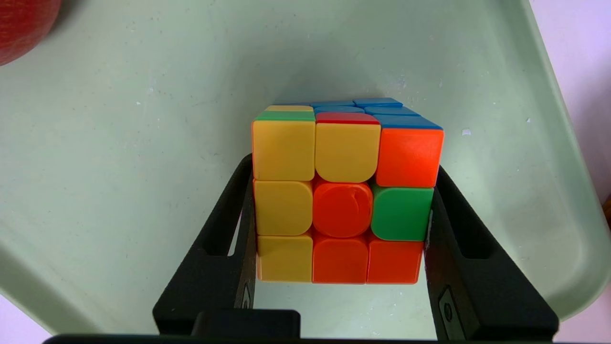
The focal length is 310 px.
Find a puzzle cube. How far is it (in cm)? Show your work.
Pixel: (346, 130)
Edges: (315, 146), (378, 148)
Apparent size = √((378 - 315)² + (148 - 146)²) = 63 px
Real size ≈ 2.0 cm
Distance from the camera = focal length × real size / apparent size = 310 × 2.0 / 63 = 9.8 cm
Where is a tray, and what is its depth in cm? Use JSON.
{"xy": [134, 97], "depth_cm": 13.6}
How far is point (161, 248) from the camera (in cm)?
15.9
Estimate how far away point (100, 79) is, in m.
0.133
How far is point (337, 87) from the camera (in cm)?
14.2
